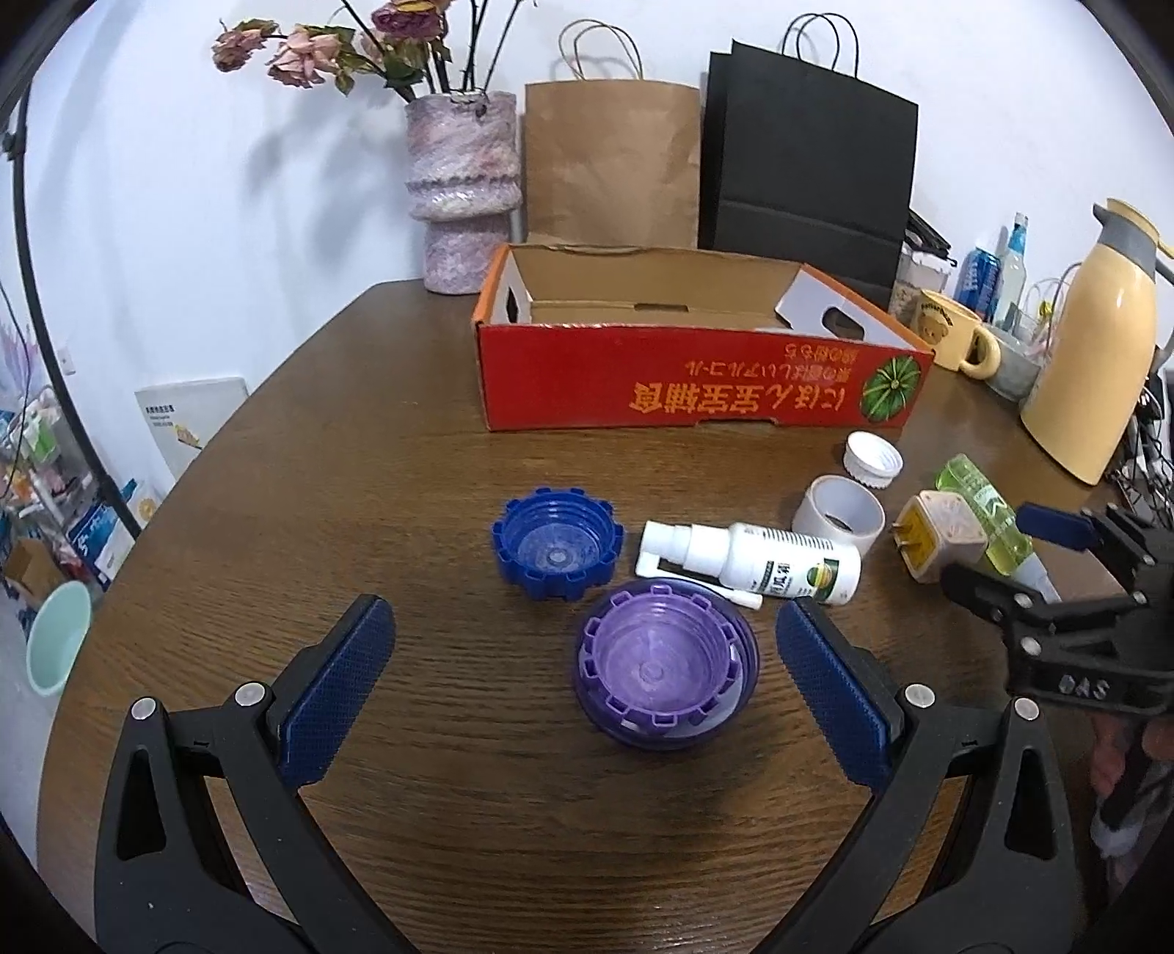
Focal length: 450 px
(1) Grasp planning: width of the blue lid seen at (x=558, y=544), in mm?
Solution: 53 mm
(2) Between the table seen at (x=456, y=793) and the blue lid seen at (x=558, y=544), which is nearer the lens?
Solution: the table
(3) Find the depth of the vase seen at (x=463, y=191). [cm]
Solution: 39.0 cm
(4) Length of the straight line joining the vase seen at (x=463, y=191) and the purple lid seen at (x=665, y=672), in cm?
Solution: 45.6 cm
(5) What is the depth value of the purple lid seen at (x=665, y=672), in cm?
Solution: 13.7 cm
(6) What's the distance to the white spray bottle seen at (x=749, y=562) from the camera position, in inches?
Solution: 6.7 in
